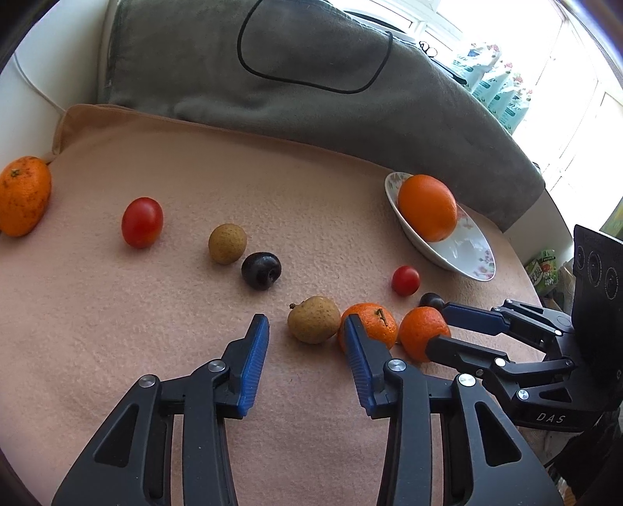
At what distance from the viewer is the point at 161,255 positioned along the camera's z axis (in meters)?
0.14

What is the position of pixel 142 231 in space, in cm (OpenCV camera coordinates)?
(-10.2, -1.7, 12.2)

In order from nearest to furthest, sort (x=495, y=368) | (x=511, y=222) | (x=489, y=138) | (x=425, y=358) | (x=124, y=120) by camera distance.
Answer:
1. (x=495, y=368)
2. (x=425, y=358)
3. (x=124, y=120)
4. (x=489, y=138)
5. (x=511, y=222)

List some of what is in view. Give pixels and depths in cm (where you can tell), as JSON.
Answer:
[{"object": "stemmed tangerine", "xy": [373, 323], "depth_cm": 12.6}, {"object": "brown longan", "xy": [313, 318], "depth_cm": 12.5}, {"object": "spotted tangerine", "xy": [23, 194]}, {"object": "grey cushion", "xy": [272, 78], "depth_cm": 17.4}, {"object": "larger tomato", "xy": [142, 222], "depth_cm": 12.1}]

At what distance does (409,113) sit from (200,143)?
0.25 metres

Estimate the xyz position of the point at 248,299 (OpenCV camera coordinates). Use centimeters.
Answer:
(-3.6, 2.5, 14.1)

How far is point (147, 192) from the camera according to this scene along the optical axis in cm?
16.0

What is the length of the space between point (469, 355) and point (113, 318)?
0.21m

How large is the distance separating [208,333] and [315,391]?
0.07 meters

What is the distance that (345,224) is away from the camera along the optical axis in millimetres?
220

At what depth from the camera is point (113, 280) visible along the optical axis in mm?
111

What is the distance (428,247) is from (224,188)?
187mm

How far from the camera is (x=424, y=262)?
23.2 cm

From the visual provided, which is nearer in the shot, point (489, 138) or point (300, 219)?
point (300, 219)

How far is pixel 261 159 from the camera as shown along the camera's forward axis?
23.9 centimetres

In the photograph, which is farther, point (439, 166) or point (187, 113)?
point (439, 166)

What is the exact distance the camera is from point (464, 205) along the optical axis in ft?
1.26

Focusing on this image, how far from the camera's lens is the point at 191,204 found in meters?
0.17
